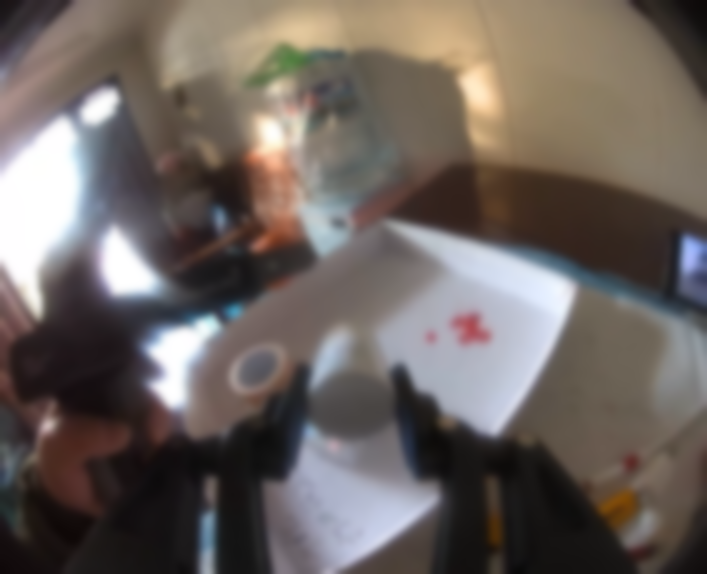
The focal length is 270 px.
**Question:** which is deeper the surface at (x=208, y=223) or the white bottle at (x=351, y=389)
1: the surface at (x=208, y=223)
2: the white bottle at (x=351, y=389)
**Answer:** 1

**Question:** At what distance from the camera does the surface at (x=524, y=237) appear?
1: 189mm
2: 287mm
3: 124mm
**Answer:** 2

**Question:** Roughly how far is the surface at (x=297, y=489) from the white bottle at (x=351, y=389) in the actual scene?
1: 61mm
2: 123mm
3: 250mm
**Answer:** 2

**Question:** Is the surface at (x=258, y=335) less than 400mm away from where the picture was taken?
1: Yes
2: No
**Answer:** 1

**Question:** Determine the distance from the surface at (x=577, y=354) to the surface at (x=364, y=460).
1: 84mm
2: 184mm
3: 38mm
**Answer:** 2

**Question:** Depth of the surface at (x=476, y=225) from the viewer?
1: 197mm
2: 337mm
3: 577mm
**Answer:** 2

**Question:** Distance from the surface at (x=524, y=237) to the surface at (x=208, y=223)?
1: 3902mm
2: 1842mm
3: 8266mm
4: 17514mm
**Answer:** 2

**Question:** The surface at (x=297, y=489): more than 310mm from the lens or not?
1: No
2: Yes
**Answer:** 1

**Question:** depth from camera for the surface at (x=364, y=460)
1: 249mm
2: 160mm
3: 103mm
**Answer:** 2

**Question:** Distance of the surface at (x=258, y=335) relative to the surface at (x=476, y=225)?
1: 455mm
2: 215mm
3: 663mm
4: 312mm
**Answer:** 4

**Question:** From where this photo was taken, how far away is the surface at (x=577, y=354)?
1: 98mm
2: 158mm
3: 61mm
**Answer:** 2

